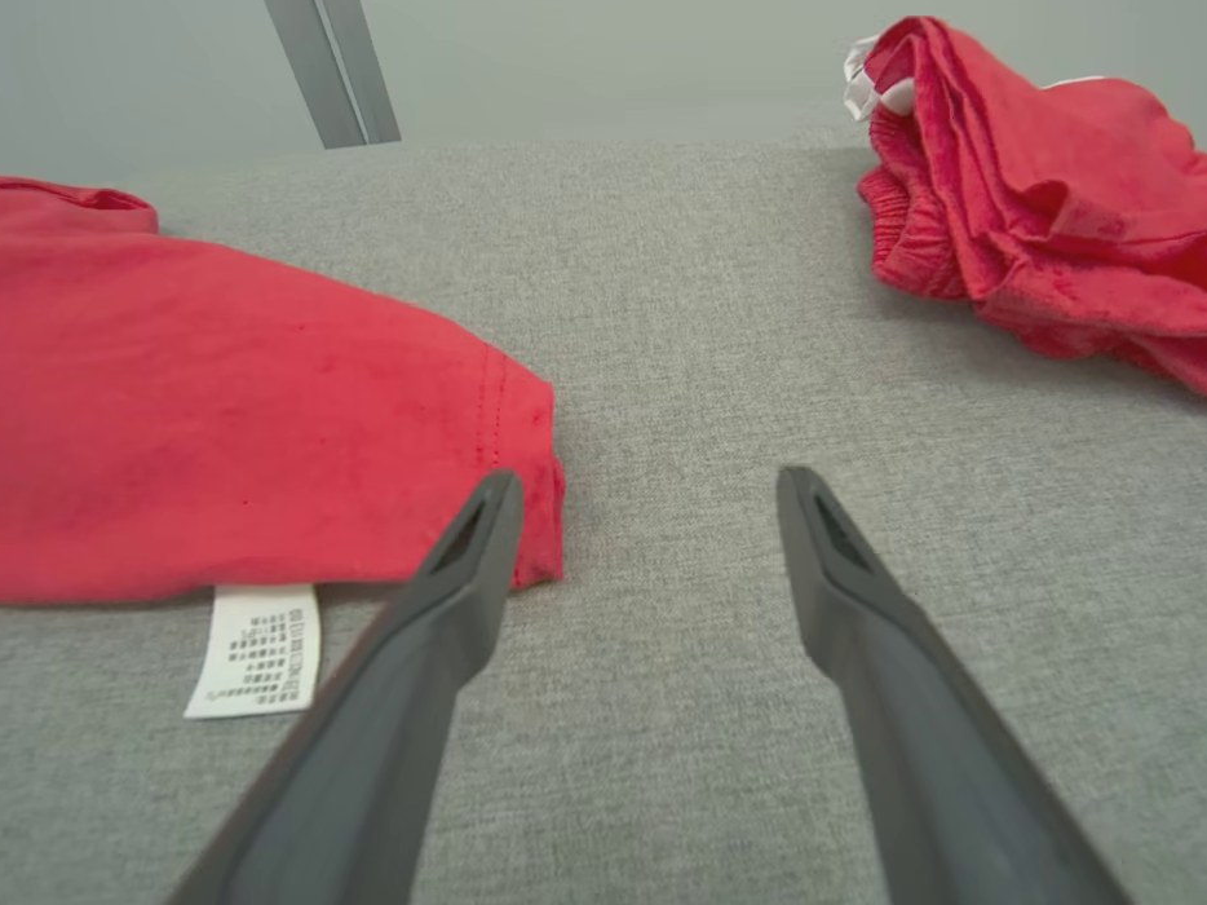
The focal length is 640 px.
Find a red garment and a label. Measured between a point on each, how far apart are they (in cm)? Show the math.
Red garment: pixel (128, 418), depth ≈ 15.5 cm
Label: pixel (260, 667), depth ≈ 13.7 cm
Difference across the image ≈ 7.0 cm
Depth difference = 15.5 - 13.7 = 1.8 cm
Distance = √(difference across the image² + depth difference²) = √(7.0² + 1.8²) = 7.2 cm
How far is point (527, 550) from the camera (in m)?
0.138
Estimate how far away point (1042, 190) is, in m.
0.159
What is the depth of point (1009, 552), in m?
0.151
